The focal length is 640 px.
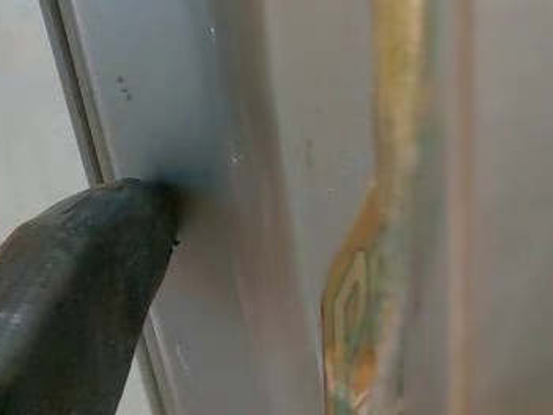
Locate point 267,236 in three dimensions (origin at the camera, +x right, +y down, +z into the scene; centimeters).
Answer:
(-0.1, 0.5, 10.8)

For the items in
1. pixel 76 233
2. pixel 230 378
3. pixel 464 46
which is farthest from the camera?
pixel 464 46

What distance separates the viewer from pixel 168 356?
0.415 ft

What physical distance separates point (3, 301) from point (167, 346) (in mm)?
61

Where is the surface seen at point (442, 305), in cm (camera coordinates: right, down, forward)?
(17.2, 10.1, 65.9)

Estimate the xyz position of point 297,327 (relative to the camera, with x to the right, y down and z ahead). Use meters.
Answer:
(0.004, 0.023, 0.125)

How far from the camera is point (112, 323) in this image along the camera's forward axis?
8.1 centimetres

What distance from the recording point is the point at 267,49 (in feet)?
0.311

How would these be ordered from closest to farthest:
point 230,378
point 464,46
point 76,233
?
point 76,233 < point 230,378 < point 464,46

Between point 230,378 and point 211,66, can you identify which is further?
point 230,378

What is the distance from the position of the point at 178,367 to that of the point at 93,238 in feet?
0.182

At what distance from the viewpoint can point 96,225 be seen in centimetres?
8.1

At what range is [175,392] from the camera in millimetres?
131

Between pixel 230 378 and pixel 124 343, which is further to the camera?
pixel 230 378

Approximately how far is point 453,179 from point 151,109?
1.709 ft

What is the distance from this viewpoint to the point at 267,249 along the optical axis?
4.30 inches

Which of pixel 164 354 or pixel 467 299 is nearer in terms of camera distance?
pixel 164 354

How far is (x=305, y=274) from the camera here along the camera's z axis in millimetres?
126

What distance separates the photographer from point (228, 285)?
11.2 centimetres

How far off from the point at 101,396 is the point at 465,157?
21.26 inches

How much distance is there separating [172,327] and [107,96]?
4.5 cm

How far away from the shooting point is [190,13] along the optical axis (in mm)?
87

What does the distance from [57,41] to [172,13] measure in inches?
0.91
